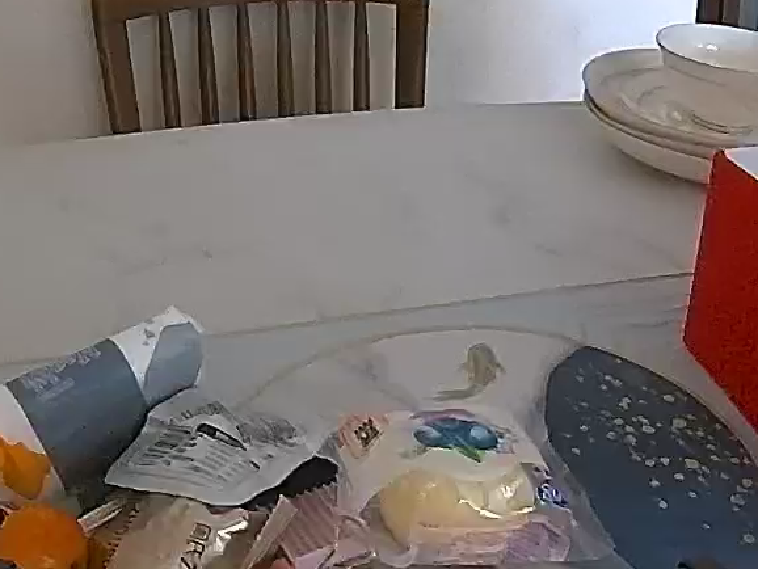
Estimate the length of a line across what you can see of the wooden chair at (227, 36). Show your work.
True size: about 45.2 cm
Endpoints: (95, 48), (430, 18)
Apparent size = sqrt((430 - 95)^2 + (48 - 18)^2) = 336 px
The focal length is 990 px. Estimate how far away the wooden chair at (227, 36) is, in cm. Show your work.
Depth = focal length * true size / apparent size = 990 * 45.2 / 336 = 133.2 cm
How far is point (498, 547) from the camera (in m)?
0.364
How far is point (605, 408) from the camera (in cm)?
45.5
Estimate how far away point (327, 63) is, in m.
1.341
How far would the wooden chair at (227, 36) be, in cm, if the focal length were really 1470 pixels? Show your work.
Depth = focal length * true size / apparent size = 1470 * 45.2 / 336 = 197.8 cm
